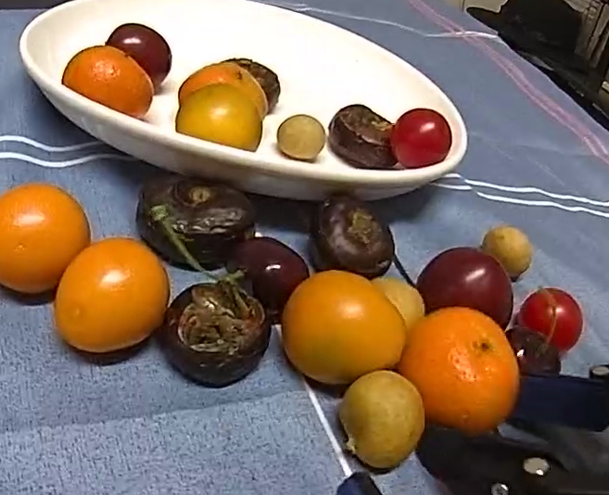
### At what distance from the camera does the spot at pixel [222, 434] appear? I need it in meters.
0.163 meters

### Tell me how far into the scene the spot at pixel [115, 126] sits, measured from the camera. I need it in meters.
0.215 meters

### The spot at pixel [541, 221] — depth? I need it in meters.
0.347 meters

